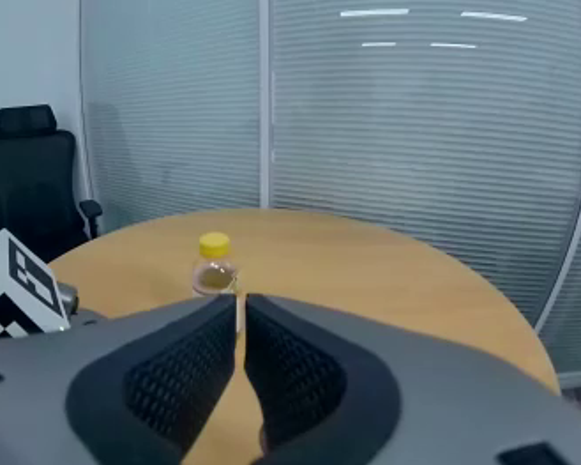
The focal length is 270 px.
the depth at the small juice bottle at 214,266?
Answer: about 34.5 cm
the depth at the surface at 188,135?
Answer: about 94.3 cm
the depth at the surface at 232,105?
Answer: about 84.6 cm
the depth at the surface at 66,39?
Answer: about 87.1 cm
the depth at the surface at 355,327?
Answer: about 8.7 cm
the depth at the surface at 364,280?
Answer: about 58.3 cm
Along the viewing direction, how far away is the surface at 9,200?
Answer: about 89.8 cm
